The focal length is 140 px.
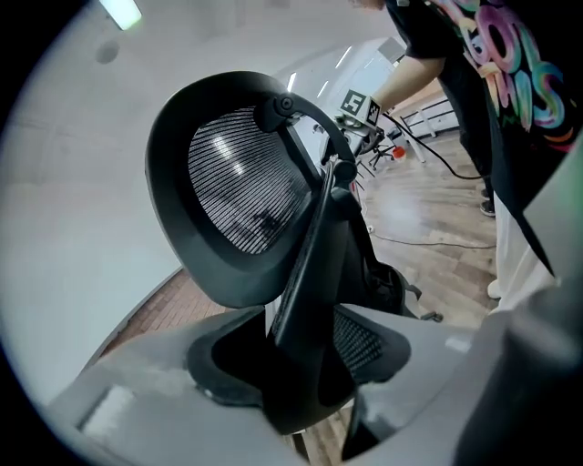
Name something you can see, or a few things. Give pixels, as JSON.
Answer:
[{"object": "backrest frame bar", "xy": [310, 265]}]

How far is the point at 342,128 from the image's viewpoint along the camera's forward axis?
31.3 centimetres

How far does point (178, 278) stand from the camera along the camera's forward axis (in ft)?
3.851

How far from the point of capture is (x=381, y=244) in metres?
1.208

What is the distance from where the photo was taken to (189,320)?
2.948 ft

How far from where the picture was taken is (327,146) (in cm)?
33.1

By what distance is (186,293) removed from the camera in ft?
3.639

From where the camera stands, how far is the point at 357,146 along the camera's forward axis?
0.315m

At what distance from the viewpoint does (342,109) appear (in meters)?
0.263
